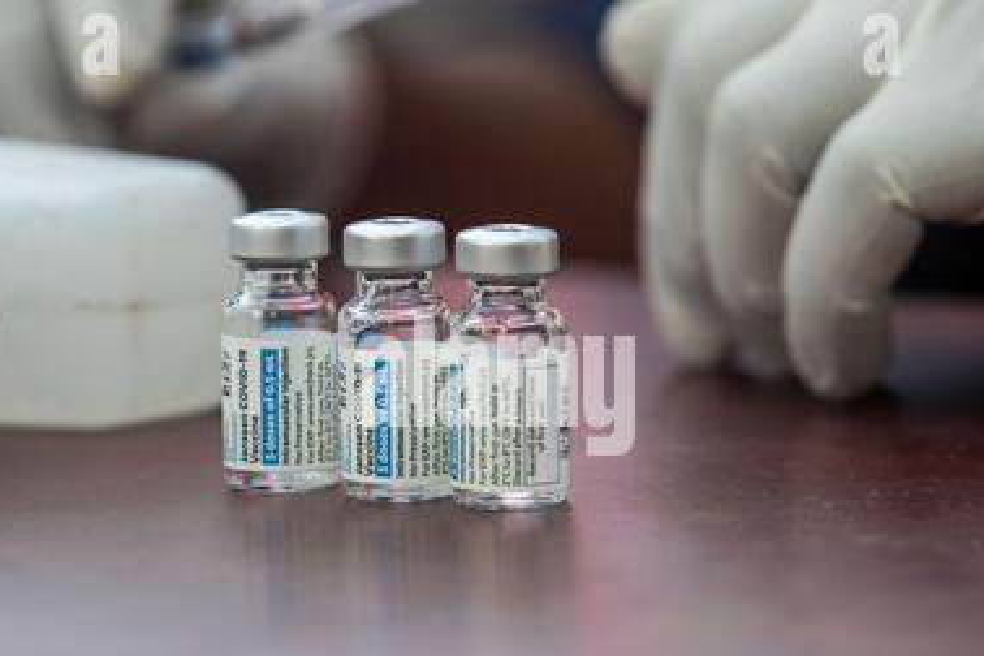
The Euclidean distance from the silver vial cap located at x=394, y=246 to the covid-19 vaccine vial located at x=279, y=357 measures 2.4cm.
Measured in 3D, the distance from the vial neck located at x=282, y=279 to the vial label located at x=508, y=420 is 4.6cm.
Looking through the camera, the vial neck located at x=282, y=279 is about 46.3cm away.
The actual distance between the spot at pixel x=282, y=579 and the spot at pixel x=805, y=232 is close to 12.4cm.
From the lens, the spot at pixel x=782, y=121 is about 49.8cm away.
The covid-19 vaccine vial located at x=279, y=357 is at a depth of 45.2cm.
In this image, the depth of the silver vial cap located at x=394, y=246 is roughly 44.4cm.
